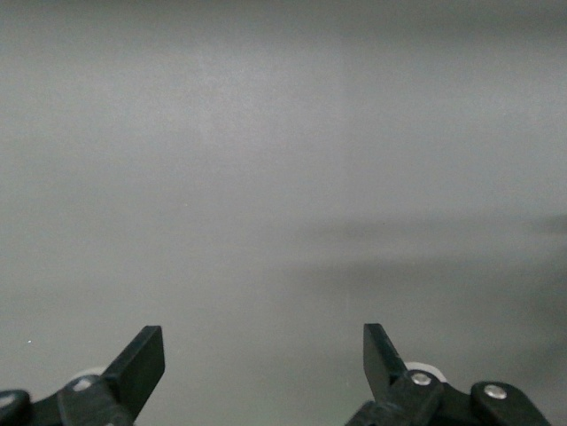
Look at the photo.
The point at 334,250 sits 562 mm from the camera.
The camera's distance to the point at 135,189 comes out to 550 mm.
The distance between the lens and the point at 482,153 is 528 mm.
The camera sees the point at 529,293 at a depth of 569 mm.
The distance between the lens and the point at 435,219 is 549 mm.
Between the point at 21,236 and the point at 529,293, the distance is 855 mm.
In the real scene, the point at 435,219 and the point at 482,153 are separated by 122 mm, point to point.
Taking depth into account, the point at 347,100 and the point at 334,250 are 235 mm apart.
